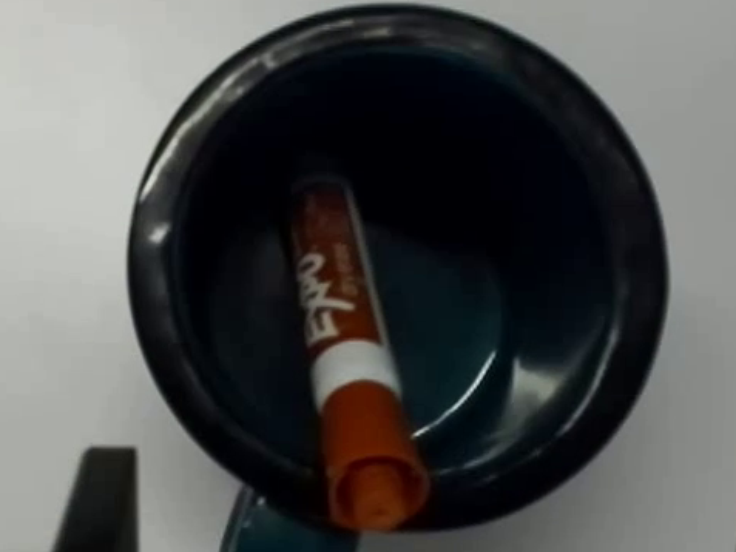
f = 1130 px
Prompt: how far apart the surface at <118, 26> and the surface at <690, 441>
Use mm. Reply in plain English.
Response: Somewhere around 192 mm.

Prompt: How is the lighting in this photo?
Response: Dim, with dark shadows

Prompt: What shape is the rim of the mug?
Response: The rim of the mug is round.

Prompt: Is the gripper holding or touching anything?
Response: No, the part of the gripper in view isn't holding or touching anything.

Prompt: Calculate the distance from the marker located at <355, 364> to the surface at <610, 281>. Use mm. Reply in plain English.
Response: 53 mm or so.

